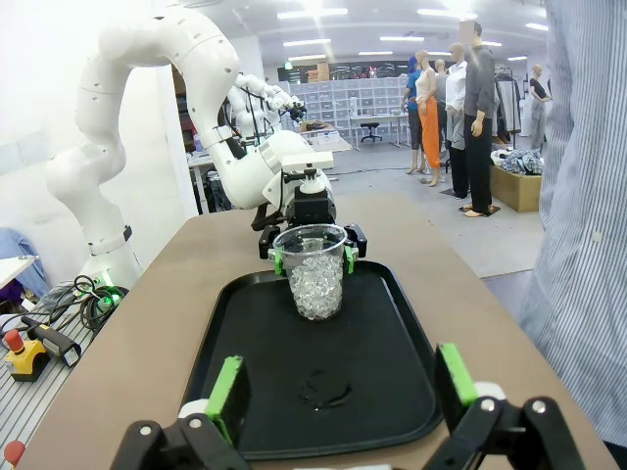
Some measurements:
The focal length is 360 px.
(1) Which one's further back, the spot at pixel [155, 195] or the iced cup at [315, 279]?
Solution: the spot at pixel [155, 195]
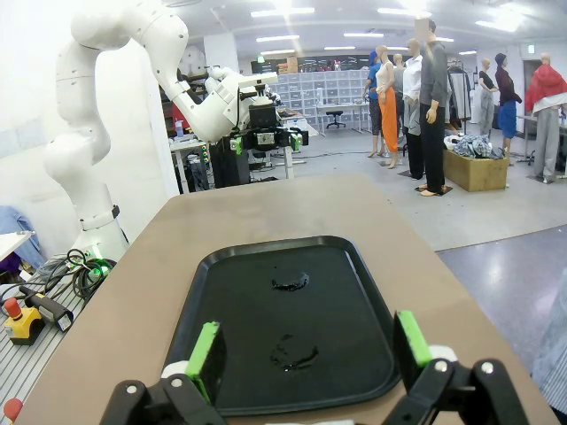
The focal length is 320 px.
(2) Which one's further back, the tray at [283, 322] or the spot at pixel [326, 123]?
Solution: the spot at pixel [326, 123]
